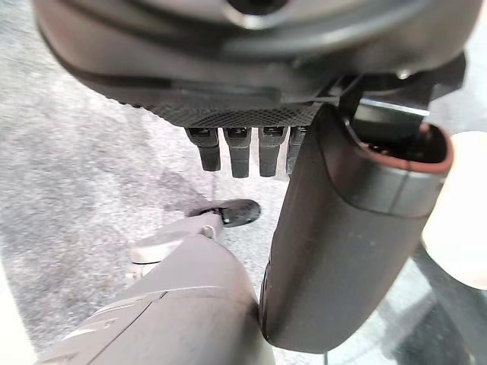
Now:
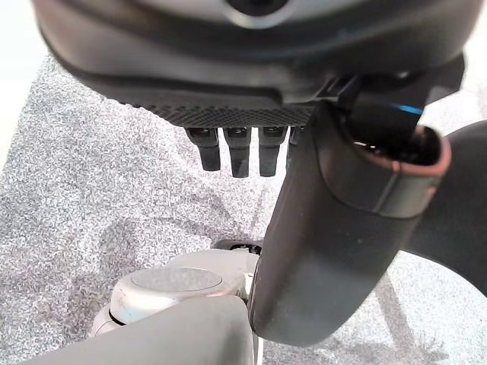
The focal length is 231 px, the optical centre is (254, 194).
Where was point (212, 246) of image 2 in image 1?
[185, 217]
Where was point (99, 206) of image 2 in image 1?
[82, 210]
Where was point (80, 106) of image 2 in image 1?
[32, 129]
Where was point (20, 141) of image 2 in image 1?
out of view
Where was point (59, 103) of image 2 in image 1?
[13, 131]
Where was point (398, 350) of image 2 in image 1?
hidden
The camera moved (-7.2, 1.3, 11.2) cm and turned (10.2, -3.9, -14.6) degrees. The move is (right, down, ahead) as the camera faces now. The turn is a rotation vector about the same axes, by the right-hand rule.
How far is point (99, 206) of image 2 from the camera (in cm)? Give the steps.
In image 1: (82, 210)
Lens distortion: small
Corrected for the turn = (82, 210) rotated by (-10.2, 3.9, 14.6) degrees = (100, 209)
Disparity in y = 209 − 206 = 3 px, too small to triangulate
Estimated depth ≈ 46.2 cm
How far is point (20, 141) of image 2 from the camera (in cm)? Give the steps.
In image 1: out of view, so can't triangulate
Estimated depth ≈ 47.3 cm
